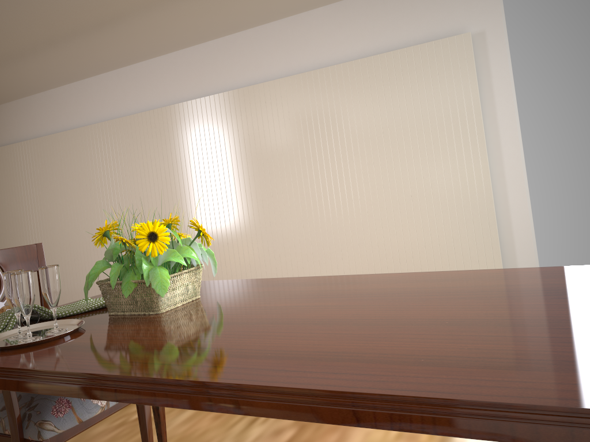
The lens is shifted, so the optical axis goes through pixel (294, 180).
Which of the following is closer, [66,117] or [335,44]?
[335,44]

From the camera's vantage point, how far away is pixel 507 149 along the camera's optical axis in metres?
3.51

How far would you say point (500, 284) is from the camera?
3.45ft

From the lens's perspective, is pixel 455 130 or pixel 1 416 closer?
pixel 1 416

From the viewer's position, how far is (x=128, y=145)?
16.4 feet

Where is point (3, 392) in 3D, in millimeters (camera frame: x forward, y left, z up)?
(1186, 679, -494)

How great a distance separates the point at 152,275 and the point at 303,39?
3337 mm

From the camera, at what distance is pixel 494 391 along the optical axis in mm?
559

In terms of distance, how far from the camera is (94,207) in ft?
17.2

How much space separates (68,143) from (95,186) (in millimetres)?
594

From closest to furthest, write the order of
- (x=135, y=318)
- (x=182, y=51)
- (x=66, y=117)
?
(x=135, y=318), (x=182, y=51), (x=66, y=117)

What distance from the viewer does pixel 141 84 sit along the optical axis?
196 inches

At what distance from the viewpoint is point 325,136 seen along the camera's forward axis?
4040 millimetres

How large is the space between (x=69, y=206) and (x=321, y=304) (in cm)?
497

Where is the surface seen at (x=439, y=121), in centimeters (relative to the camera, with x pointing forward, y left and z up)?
(364, -103, 42)

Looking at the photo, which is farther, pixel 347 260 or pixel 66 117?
pixel 66 117

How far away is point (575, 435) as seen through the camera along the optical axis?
19.7 inches

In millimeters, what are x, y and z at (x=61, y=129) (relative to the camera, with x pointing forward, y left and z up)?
(5520, 2532, 548)

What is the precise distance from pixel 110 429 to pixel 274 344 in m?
2.00

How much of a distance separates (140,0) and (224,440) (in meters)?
2.82

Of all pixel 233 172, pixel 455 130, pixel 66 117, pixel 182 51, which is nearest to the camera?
pixel 455 130

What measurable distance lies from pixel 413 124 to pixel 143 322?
2950 mm

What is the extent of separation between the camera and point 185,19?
3.98 metres
